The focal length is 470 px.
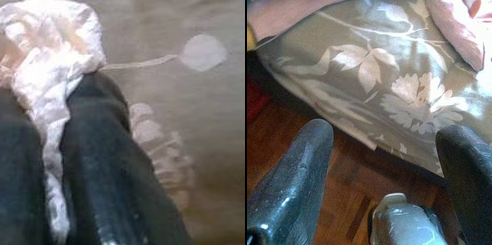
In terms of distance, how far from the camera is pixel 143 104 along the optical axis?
25.0cm

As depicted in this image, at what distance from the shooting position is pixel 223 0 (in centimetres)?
26.8

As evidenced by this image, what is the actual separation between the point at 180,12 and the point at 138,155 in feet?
0.672

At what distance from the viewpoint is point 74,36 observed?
0.098 m

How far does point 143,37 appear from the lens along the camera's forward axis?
0.844ft

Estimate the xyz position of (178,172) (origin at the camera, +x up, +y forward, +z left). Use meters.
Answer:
(-0.026, 0.253, -0.027)

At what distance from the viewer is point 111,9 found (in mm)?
258

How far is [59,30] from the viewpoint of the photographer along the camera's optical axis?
0.098 metres

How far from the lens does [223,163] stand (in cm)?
25.8

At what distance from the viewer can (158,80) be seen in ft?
0.832

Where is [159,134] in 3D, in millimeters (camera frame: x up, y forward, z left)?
(-6, 250, -18)

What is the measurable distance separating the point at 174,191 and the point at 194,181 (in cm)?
1.2

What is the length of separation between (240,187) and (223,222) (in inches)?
0.83

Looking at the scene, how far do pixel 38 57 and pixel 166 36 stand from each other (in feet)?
0.584

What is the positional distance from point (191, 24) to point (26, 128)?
208mm

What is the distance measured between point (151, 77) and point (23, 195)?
0.200 metres

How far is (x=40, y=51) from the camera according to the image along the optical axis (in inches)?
3.55

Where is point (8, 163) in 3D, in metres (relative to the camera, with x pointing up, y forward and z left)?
(-0.005, 0.061, 0.015)
